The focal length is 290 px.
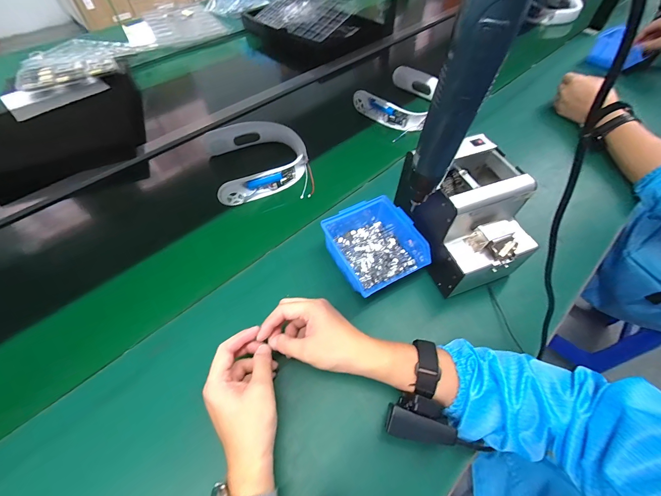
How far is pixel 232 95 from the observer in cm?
165.4

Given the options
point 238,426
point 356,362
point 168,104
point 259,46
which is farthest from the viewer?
point 168,104

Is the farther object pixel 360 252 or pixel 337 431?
pixel 360 252

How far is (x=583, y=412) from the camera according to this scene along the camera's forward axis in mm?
279

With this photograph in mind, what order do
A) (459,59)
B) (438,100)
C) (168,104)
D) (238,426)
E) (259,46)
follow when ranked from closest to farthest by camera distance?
(459,59), (438,100), (238,426), (259,46), (168,104)

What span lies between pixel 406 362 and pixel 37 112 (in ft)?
3.28

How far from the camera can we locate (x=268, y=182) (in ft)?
1.83

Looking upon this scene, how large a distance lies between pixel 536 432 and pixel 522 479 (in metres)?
0.20

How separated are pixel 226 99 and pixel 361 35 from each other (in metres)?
0.96

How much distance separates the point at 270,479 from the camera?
28.1 centimetres

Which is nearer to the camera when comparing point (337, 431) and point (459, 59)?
point (459, 59)

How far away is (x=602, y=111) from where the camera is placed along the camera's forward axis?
0.63 m

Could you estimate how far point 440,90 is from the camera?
198mm

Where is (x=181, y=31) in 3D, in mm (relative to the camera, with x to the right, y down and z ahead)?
(-530, -769, 1024)

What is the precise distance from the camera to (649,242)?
0.60 metres

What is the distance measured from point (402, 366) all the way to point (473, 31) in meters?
0.30

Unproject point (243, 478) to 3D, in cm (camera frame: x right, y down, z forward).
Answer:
(-8.1, 21.4, 26.9)

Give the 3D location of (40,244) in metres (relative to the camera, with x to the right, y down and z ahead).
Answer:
(-1.061, -0.014, 1.054)

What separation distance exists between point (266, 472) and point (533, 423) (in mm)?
272

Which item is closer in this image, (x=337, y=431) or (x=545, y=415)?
(x=545, y=415)

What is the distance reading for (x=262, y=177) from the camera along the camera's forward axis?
547 mm

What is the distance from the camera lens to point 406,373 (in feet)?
1.06

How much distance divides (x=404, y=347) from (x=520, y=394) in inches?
4.76
